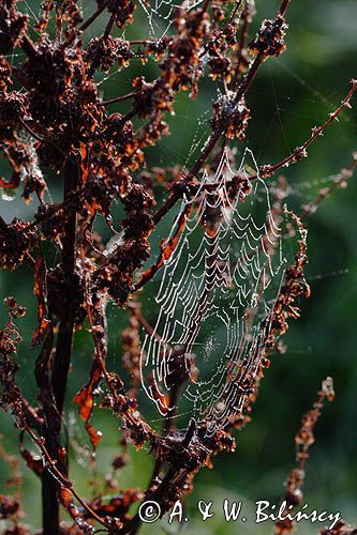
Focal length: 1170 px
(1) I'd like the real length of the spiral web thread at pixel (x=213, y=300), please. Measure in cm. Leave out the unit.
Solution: 13.0
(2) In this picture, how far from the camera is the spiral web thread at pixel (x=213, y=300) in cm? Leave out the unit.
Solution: 57.8
